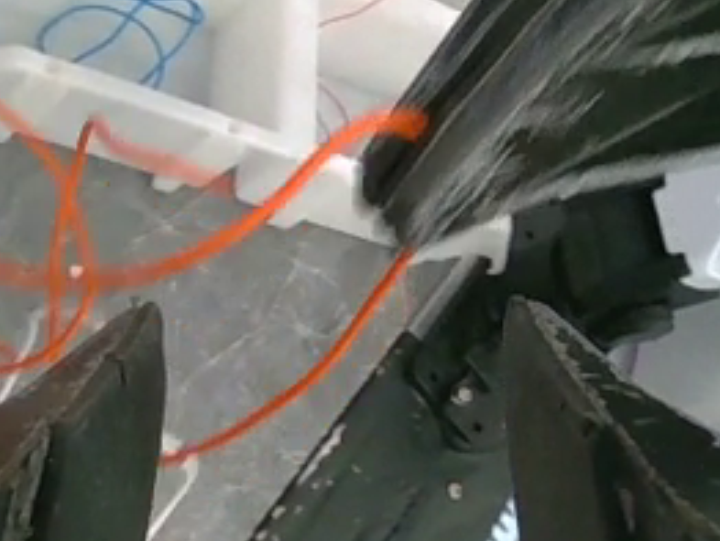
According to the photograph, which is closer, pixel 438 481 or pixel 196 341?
pixel 196 341

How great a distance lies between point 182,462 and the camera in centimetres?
52.1

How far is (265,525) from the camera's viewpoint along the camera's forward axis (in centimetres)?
53.7

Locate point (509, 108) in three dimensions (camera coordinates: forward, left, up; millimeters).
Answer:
(144, -20, 22)

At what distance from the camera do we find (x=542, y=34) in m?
0.14

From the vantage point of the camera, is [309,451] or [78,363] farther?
[309,451]

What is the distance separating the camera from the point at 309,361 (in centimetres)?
58.3

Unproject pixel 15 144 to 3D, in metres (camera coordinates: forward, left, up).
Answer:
(0.514, 0.166, 0.061)

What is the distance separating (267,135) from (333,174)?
0.05 m

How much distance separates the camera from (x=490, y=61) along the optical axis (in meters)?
0.15

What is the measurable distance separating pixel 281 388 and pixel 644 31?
1.428ft

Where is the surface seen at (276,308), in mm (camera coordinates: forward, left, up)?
(580, 45, -20)

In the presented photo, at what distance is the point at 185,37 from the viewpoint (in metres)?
0.59

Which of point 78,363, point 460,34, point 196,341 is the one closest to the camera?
point 78,363

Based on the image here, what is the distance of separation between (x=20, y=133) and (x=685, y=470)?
466 millimetres

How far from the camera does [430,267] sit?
2.166 ft

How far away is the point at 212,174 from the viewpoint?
54.1 cm

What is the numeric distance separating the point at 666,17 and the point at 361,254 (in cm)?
48.1

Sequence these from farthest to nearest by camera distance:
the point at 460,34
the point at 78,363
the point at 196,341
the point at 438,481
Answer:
the point at 438,481
the point at 196,341
the point at 460,34
the point at 78,363

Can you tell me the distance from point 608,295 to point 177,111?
24.9 centimetres

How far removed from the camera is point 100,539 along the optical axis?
113 millimetres

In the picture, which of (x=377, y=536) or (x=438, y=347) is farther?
(x=438, y=347)

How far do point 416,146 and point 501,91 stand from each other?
0.57 inches
